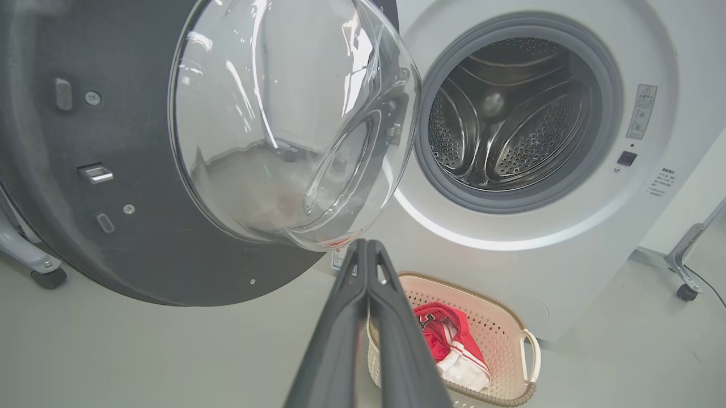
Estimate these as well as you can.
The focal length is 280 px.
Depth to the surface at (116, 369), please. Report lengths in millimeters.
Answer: 406 millimeters
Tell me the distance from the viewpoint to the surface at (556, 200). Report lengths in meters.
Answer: 0.524 meters
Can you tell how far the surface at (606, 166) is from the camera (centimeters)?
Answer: 46.5 centimeters
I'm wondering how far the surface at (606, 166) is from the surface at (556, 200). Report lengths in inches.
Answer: 3.8 inches
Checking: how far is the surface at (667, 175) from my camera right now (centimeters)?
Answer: 42.5 centimeters
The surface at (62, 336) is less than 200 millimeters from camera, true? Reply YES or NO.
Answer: NO
